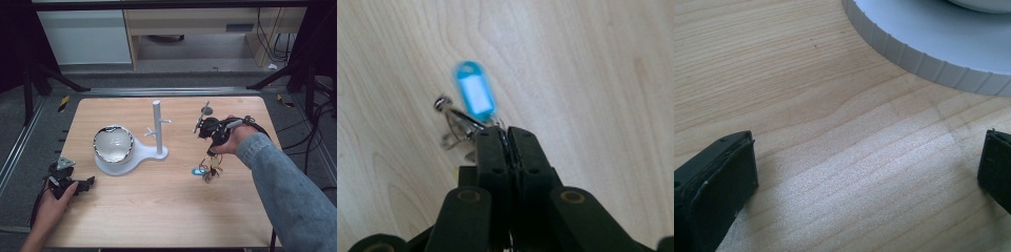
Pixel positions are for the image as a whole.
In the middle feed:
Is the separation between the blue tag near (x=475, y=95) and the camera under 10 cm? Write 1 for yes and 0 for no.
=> 0
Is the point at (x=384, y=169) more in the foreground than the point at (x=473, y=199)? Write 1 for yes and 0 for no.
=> 0
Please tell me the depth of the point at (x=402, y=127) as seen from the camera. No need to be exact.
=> ~22 cm.
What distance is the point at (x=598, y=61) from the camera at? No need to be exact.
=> ~24 cm.
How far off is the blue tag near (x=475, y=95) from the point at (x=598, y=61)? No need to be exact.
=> ~10 cm.
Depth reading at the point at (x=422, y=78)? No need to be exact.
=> ~22 cm.
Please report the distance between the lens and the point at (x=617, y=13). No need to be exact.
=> ~23 cm.
